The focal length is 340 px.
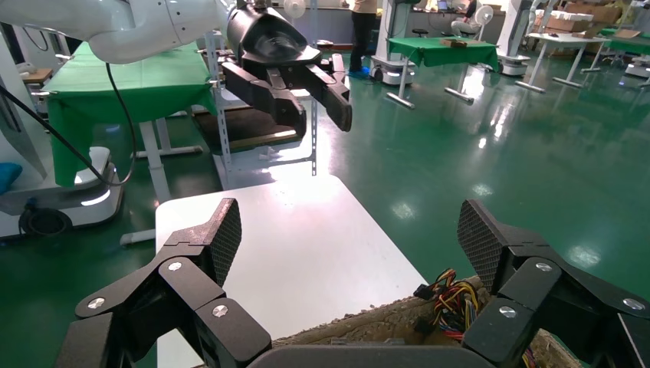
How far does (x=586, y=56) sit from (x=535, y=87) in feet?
6.85

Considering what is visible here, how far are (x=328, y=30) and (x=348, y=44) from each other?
365 mm

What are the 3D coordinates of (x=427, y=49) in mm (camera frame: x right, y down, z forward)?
(986, -1365, 3279)

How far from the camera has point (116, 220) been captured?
1.85 meters

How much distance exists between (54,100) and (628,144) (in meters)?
3.91

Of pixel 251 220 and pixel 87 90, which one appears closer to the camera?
pixel 251 220

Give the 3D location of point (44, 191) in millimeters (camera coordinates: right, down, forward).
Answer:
(-1378, 16, 1611)

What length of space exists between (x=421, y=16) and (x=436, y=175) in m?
3.18

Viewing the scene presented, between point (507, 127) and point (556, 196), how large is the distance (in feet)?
3.63

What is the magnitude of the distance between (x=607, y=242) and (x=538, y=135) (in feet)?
4.64

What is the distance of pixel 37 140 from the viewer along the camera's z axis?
159.1 cm

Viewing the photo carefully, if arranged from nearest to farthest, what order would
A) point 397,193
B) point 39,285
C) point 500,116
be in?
1. point 39,285
2. point 397,193
3. point 500,116

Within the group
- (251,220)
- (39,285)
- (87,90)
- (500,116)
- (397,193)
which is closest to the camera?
(251,220)

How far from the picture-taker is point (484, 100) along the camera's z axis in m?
3.72

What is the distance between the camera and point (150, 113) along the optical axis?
4.369 ft

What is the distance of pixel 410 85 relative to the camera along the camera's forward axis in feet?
13.68

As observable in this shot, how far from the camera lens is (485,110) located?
135.99 inches

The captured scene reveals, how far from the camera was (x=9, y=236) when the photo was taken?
1.65m

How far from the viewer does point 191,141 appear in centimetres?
263.7

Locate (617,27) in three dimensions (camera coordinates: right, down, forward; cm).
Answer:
(408.8, -226.5, 467.3)

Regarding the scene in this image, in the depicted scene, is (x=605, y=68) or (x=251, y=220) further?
(x=605, y=68)

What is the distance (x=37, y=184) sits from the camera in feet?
5.25
